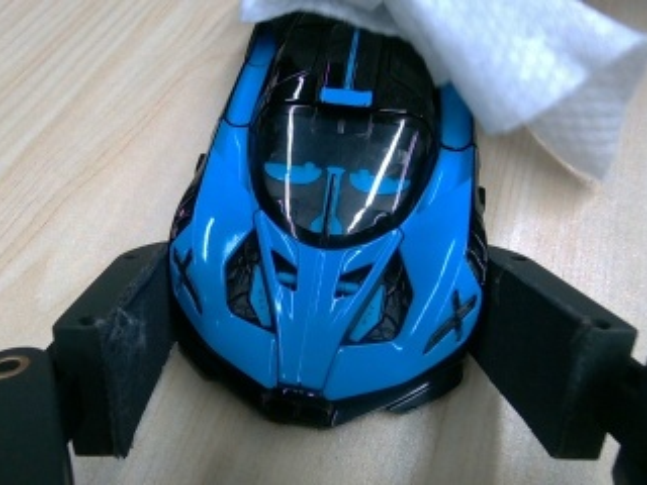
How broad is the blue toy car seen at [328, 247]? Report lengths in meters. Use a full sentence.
The breadth of the blue toy car seen at [328, 247] is about 0.059 meters.
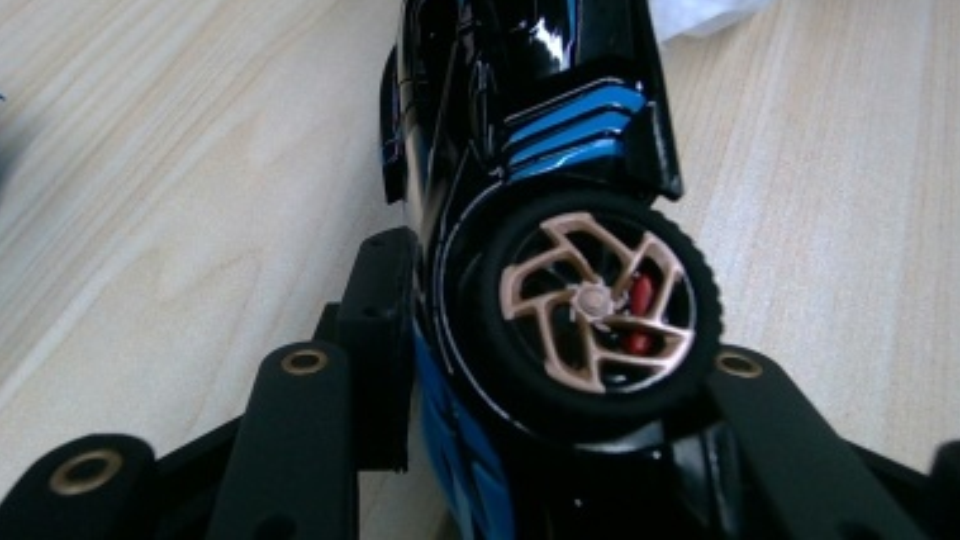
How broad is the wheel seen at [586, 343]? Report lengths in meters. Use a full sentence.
The breadth of the wheel seen at [586, 343] is about 0.029 meters.
